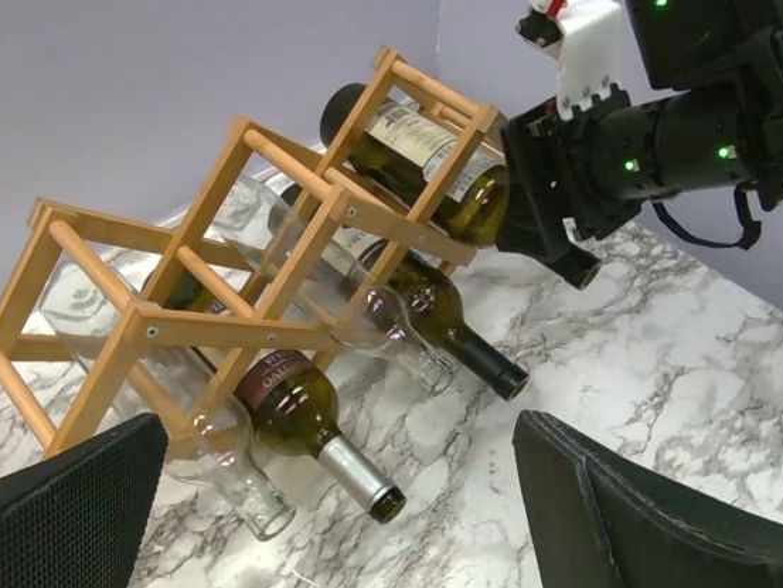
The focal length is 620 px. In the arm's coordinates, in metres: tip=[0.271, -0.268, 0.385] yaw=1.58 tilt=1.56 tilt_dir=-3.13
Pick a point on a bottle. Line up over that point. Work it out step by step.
Bottle: at (426, 289)
Going straight down, the gripper lands: below the picture
Error right in the picture ≈ 0.068 m
Error up in the picture ≈ 0.291 m
Picture right, in the arm's axes = (cos(yaw), sin(yaw)) = (cos(1.58), sin(1.58)) = (-0.009, 1.000)
Picture up, in the arm's axes = (-sin(yaw), cos(yaw)) = (-1.000, -0.009)
Move = error right × picture right + error up × picture up = 0.068 × (-0.009, 1.000) + 0.291 × (-1.000, -0.009) = (-0.292, 0.065) m
Target = tip + move = (0.271, -0.268) + (-0.292, 0.065) = (-0.021, -0.203) m
Distance to move = √((-0.292)² + 0.065²) = 0.299 m
Lined up before moving (within 0.02 m)? 0.299 ≥ 0.02, so no
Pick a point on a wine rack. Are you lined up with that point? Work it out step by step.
Wine rack: at (248, 332)
Going straight down, the gripper lands: below the picture
Error right in the picture ≈ -0.065 m
Error up in the picture ≈ 0.190 m
Picture right, in the arm's axes = (cos(yaw), sin(yaw)) = (cos(1.58), sin(1.58)) = (-0.009, 1.000)
Picture up, in the arm's axes = (-sin(yaw), cos(yaw)) = (-1.000, -0.009)
Move = error right × picture right + error up × picture up = -0.065 × (-0.009, 1.000) + 0.190 × (-1.000, -0.009) = (-0.189, -0.067) m
Target = tip + move = (0.271, -0.268) + (-0.189, -0.067) = (0.082, -0.335) m
Distance to move = √((-0.189)² + (-0.067)²) = 0.201 m
Lined up (within 0.02 m)? 0.201 ≥ 0.02, so no
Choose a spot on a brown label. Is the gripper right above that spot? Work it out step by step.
Brown label: at (285, 362)
Going straight down, the gripper lands: below the picture
Error right in the picture ≈ -0.046 m
Error up in the picture ≈ 0.210 m
Picture right, in the arm's axes = (cos(yaw), sin(yaw)) = (cos(1.58), sin(1.58)) = (-0.009, 1.000)
Picture up, in the arm's axes = (-sin(yaw), cos(yaw)) = (-1.000, -0.009)
Move = error right × picture right + error up × picture up = -0.046 × (-0.009, 1.000) + 0.210 × (-1.000, -0.009) = (-0.210, -0.048) m
Target = tip + move = (0.271, -0.268) + (-0.210, -0.048) = (0.061, -0.316) m
Distance to move = √((-0.210)² + (-0.048)²) = 0.215 m
Lined up (within 0.02 m)? 0.215 ≥ 0.02, so no
